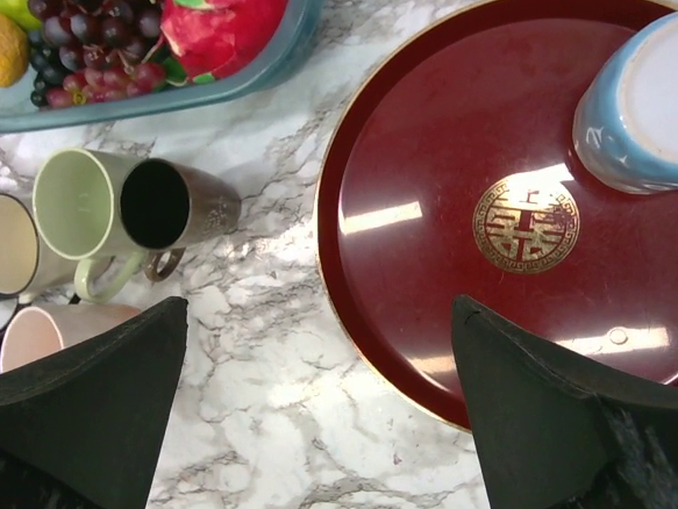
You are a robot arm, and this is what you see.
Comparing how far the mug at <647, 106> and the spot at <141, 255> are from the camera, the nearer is the mug at <647, 106>.
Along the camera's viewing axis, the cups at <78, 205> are 15.6 inches out.
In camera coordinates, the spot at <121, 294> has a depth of 17.9 inches.
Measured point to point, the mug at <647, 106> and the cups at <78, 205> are 16.5 inches apart.
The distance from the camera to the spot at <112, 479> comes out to 3.9 inches.
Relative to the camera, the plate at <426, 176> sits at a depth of 13.5 inches.
